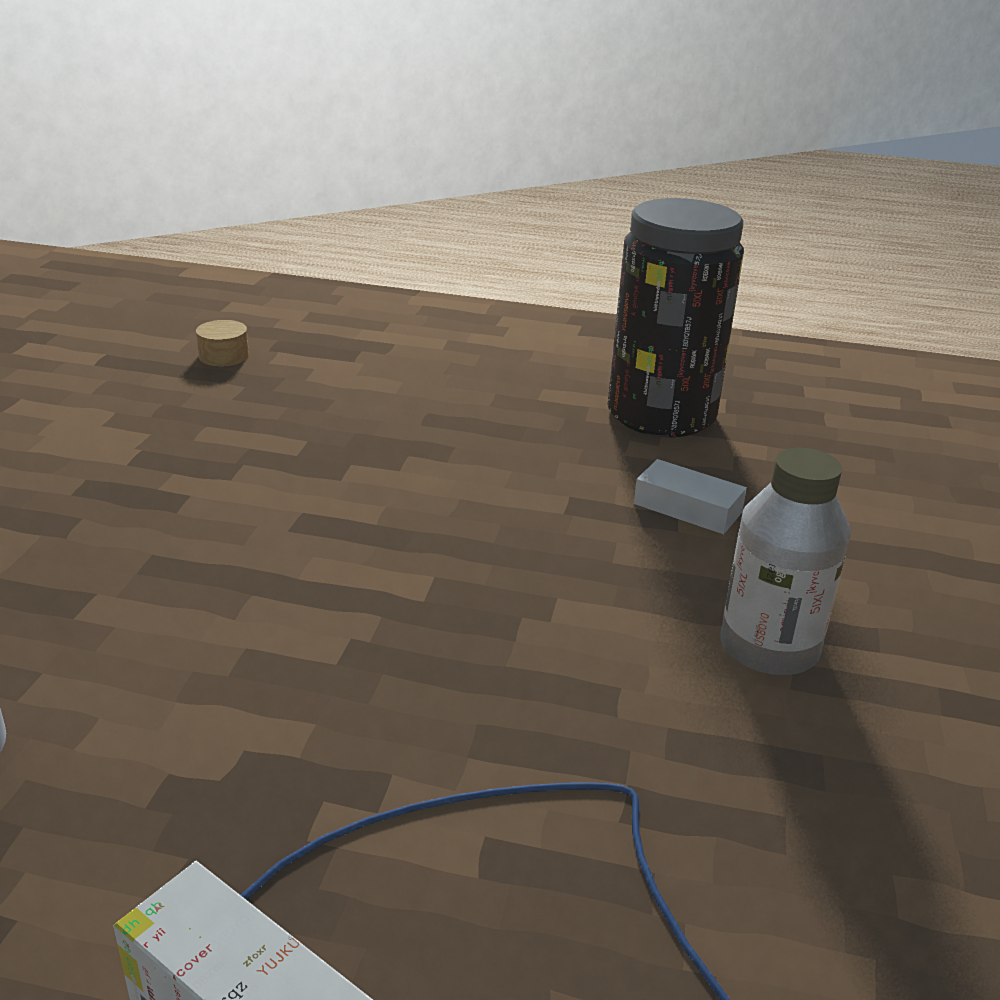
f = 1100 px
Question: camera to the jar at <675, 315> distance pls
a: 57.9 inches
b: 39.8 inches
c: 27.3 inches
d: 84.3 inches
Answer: c: 27.3 inches

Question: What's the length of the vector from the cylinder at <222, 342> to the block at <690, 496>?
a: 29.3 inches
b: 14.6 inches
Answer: b: 14.6 inches

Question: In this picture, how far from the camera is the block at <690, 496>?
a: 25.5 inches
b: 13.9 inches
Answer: a: 25.5 inches

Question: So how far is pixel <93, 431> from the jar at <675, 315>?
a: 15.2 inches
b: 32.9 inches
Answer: a: 15.2 inches

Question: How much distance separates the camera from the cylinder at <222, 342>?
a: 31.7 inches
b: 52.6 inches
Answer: a: 31.7 inches

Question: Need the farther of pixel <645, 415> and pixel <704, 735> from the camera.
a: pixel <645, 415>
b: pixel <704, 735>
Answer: a: pixel <645, 415>

